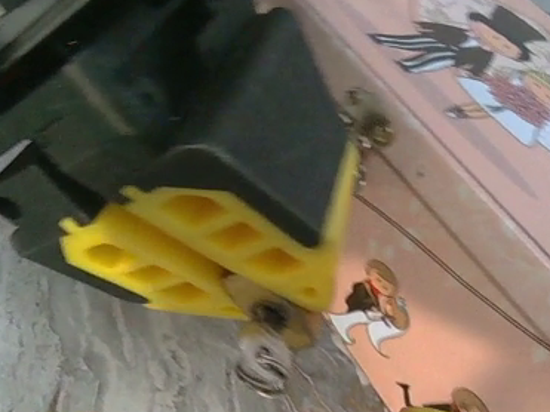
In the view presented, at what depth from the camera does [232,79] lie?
4.08 inches

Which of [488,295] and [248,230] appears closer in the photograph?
[248,230]

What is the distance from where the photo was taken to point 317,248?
10.8 cm

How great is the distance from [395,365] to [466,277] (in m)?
0.04

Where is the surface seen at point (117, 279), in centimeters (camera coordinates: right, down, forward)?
(-3.4, 1.6, 12.3)

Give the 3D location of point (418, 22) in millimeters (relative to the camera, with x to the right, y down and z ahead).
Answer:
(55, -70, 225)

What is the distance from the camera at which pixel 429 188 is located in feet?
0.58

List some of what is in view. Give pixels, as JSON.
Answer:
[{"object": "small silver key ring", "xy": [266, 369]}]

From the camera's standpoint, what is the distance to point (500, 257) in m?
0.16

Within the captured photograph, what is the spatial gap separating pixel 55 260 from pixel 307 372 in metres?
0.11

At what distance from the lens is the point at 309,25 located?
19.5 centimetres

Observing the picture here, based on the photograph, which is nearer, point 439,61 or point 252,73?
point 252,73

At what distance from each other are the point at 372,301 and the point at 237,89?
12.1cm

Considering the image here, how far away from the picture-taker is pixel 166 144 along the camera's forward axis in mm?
92

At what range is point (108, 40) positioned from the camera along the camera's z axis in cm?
8.6

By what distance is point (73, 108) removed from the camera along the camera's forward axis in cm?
8.7

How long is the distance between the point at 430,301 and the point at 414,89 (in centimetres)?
6.8

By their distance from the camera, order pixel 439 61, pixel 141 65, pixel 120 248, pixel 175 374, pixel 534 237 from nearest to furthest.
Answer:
pixel 141 65 → pixel 120 248 → pixel 534 237 → pixel 175 374 → pixel 439 61
